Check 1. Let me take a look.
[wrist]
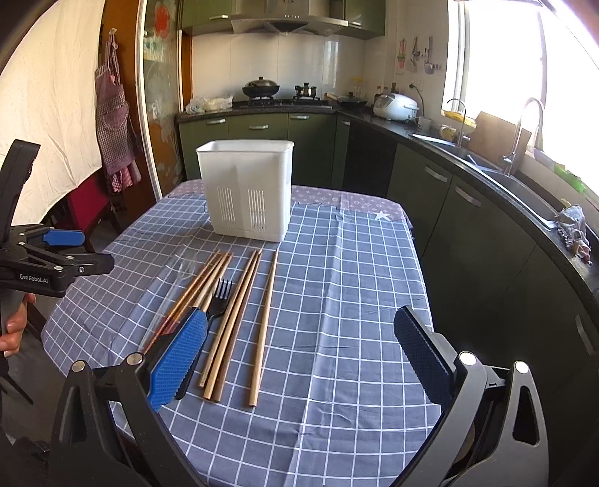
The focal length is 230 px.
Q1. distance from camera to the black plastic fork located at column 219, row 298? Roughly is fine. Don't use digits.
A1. twenty-nine centimetres

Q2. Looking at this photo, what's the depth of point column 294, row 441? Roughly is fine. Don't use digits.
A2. sixteen centimetres

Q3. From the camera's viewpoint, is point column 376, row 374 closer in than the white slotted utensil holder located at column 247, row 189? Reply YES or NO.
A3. YES

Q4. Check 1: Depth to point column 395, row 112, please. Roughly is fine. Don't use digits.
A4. one hundred thirty centimetres

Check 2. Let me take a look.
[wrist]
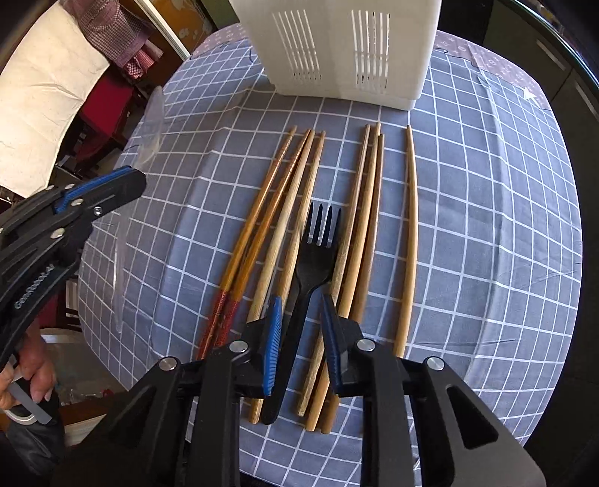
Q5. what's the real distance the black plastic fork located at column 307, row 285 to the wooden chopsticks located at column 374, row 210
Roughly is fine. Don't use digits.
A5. seven centimetres

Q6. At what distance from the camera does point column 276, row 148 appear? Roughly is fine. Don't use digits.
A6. eighteen centimetres

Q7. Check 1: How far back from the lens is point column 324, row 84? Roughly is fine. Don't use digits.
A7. one hundred eighty-seven centimetres

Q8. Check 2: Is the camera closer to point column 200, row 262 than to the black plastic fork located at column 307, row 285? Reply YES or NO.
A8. NO

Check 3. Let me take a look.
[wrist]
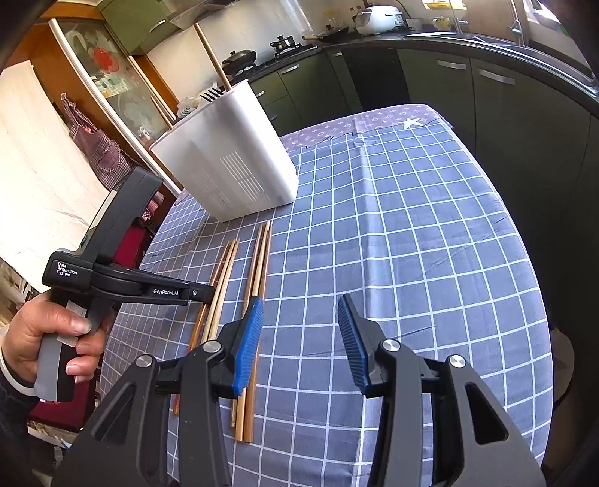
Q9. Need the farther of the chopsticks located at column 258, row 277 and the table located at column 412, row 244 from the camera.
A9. the chopsticks

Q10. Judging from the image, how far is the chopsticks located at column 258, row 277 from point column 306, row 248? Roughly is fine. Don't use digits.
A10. six centimetres

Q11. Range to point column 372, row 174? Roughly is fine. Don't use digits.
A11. twenty-six centimetres

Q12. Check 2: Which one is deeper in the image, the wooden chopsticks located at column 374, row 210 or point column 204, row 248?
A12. point column 204, row 248

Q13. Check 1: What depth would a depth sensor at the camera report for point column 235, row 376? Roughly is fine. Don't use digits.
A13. twenty-one centimetres

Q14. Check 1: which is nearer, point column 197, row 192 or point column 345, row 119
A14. point column 197, row 192

